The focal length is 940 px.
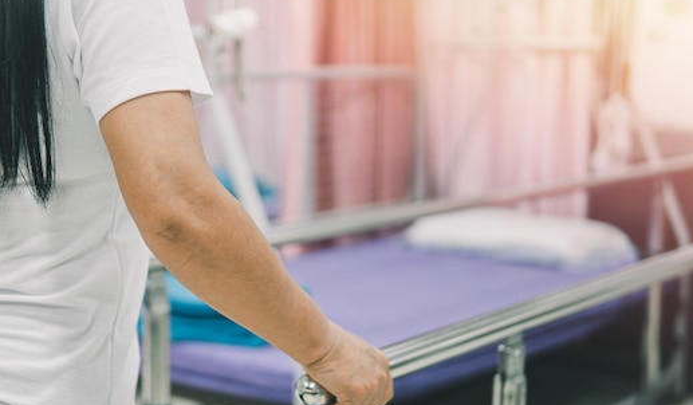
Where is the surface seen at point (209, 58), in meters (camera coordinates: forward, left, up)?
(2.60, 0.38, 0.40)

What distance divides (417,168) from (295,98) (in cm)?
63

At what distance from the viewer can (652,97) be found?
2991mm

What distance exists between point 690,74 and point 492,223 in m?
0.76

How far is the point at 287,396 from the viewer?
6.35ft

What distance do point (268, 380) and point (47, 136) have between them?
125 cm

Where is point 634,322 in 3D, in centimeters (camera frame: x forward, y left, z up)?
(310, -95, -40)

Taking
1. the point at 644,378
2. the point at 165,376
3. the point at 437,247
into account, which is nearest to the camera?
the point at 165,376

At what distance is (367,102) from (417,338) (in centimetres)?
272

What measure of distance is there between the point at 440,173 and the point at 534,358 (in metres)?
0.95

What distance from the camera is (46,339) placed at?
0.80 metres

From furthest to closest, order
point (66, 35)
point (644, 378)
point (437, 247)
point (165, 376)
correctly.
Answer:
point (437, 247)
point (644, 378)
point (165, 376)
point (66, 35)

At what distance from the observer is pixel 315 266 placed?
2.97m

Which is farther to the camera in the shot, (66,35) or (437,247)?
(437,247)

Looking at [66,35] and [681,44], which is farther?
[681,44]

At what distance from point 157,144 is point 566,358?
2659 mm

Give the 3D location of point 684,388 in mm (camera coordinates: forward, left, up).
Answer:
(2934, -1053, -579)

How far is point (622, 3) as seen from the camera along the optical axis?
3.03 metres

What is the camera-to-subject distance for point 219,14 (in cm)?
252

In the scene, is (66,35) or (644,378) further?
(644,378)

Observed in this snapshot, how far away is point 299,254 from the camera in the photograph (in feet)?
10.7

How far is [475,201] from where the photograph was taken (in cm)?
226

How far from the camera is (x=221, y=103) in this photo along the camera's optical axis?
269 centimetres
